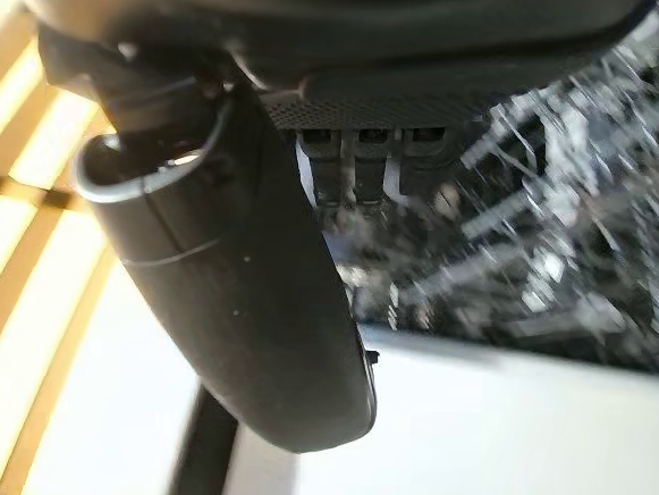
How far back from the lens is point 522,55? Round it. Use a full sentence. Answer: Point 522,55 is at a depth of 5 centimeters.
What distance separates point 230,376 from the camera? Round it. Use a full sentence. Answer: Point 230,376 is at a depth of 7 centimeters.
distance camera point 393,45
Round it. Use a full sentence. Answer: The depth of point 393,45 is 5 centimeters.
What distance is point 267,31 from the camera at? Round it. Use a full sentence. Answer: Point 267,31 appears at a camera distance of 5 centimeters.
